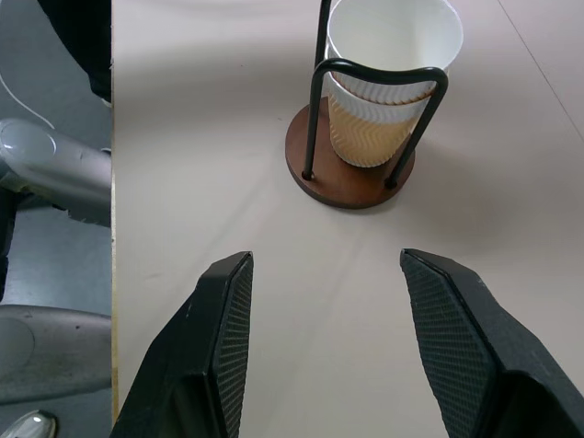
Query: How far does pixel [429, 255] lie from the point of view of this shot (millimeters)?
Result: approximately 94mm
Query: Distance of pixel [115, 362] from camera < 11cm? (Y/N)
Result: N
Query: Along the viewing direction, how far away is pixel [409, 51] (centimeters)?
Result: approximately 23.0cm
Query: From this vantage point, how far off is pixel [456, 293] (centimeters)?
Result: approximately 7.4cm
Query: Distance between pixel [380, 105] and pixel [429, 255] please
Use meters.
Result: approximately 0.136m
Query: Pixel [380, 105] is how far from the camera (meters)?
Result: approximately 0.207m
